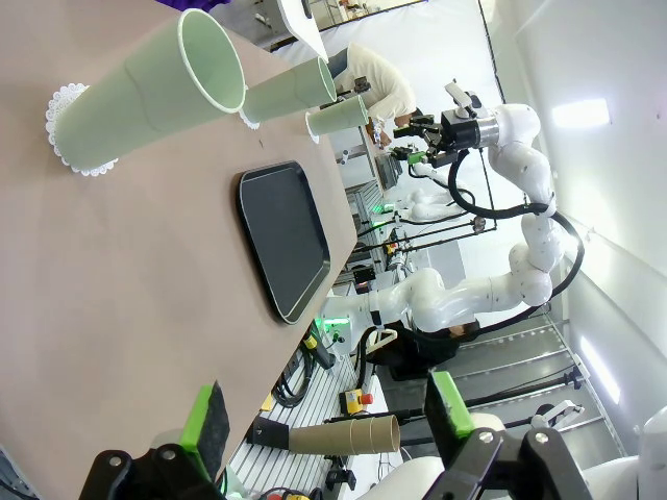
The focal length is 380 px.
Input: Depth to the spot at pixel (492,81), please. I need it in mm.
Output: 3257
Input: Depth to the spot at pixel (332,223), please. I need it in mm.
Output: 1015
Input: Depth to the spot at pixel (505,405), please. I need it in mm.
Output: 3346
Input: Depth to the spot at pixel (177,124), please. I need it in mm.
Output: 247
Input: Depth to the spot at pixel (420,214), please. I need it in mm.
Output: 2887
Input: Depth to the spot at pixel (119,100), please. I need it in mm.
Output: 226
